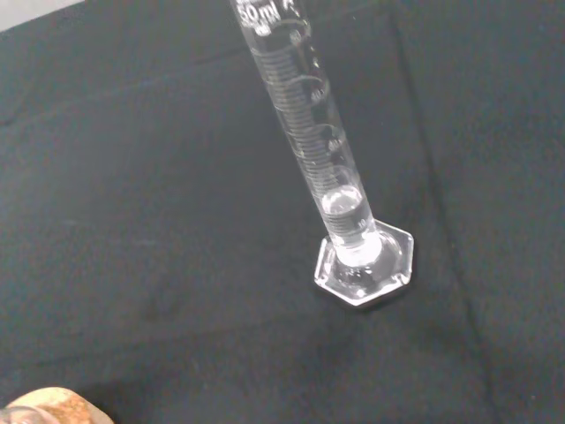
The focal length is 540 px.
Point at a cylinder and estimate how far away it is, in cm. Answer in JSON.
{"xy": [275, 26], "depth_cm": 20.5}
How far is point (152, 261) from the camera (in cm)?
39.1
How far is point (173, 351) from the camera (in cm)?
32.8
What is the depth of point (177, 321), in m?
0.34
